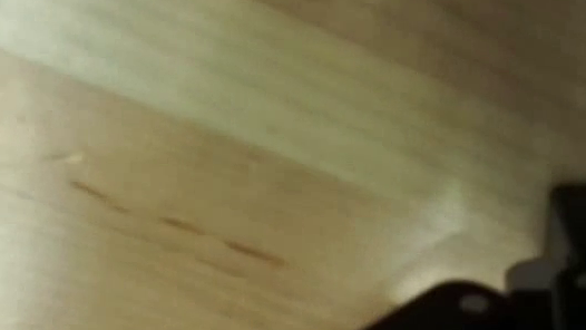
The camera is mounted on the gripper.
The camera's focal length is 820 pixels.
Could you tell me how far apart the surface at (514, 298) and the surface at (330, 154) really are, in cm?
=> About 5.0 cm
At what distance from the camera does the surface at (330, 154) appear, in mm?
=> About 161 mm
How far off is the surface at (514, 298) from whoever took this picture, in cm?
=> About 12.6 cm
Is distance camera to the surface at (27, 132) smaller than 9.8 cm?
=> Nope
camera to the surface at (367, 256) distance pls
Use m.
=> About 0.168 m
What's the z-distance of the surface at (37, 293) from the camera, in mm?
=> About 178 mm
